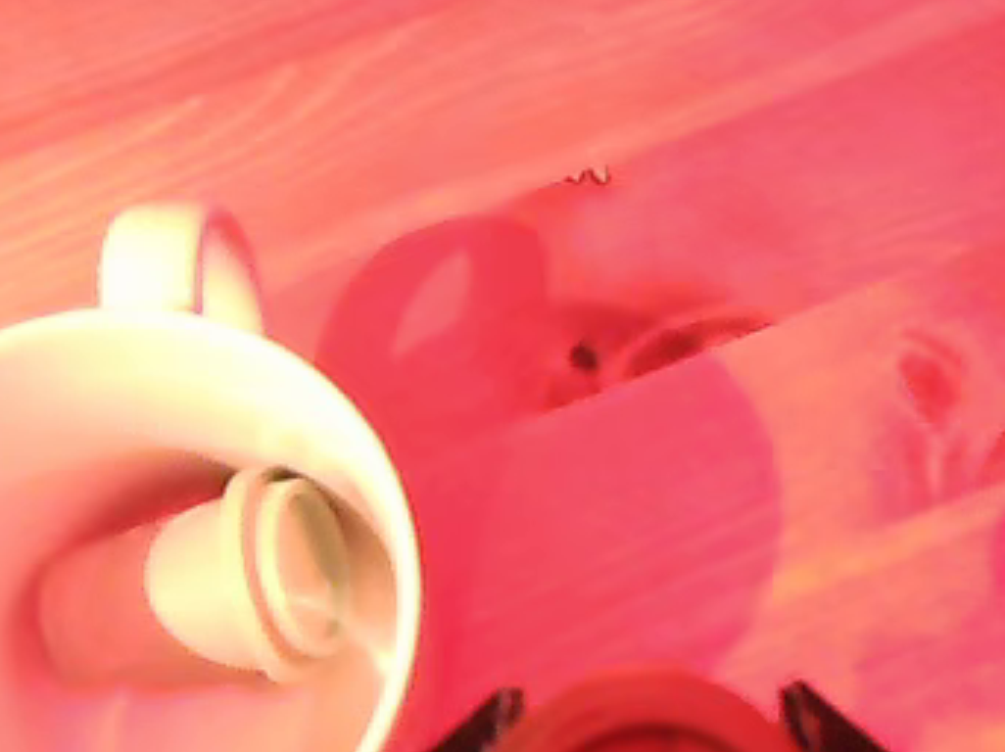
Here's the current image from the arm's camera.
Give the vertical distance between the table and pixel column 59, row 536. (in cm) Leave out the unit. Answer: 2.8
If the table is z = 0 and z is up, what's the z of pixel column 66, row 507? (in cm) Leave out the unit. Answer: 3.3
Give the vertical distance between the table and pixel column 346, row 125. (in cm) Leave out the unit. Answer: 0.0
